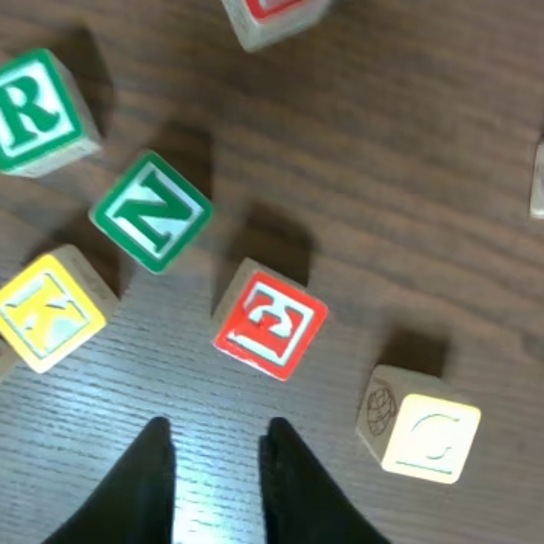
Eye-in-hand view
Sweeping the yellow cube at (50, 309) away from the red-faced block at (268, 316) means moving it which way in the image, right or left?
left
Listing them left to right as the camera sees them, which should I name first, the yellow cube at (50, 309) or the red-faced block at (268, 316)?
the yellow cube
